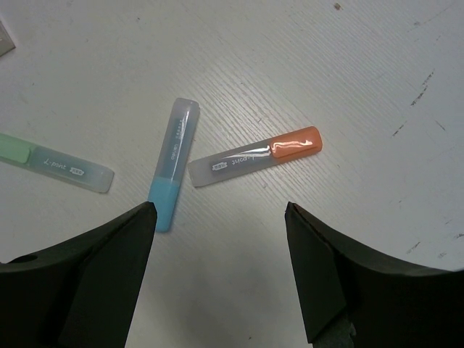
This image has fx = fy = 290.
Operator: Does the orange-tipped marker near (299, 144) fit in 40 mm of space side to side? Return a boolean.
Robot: true
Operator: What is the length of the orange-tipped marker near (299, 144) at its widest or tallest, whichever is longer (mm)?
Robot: 118
